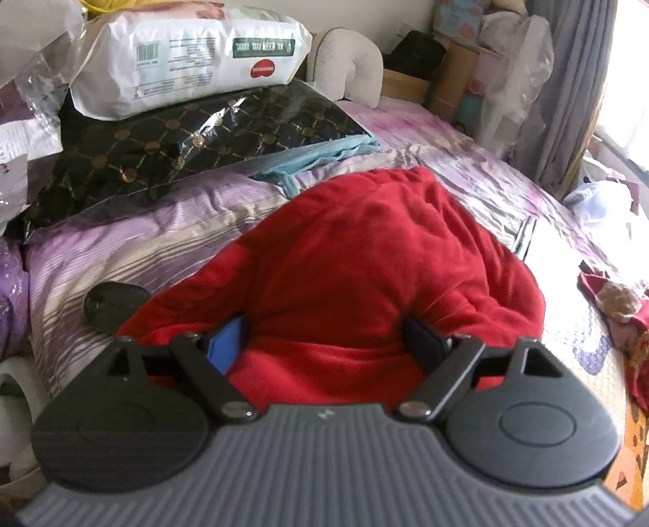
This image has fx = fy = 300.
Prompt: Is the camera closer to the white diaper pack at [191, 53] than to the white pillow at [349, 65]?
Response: yes

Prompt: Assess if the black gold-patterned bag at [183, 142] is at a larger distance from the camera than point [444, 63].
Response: no

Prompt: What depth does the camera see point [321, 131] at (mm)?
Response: Looks like 504 millimeters.

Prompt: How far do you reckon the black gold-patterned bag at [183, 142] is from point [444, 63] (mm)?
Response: Around 1666 millimeters.

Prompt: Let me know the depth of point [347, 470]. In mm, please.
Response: 45 millimeters from the camera.

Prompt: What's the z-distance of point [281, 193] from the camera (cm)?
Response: 49.0 centimeters or so.

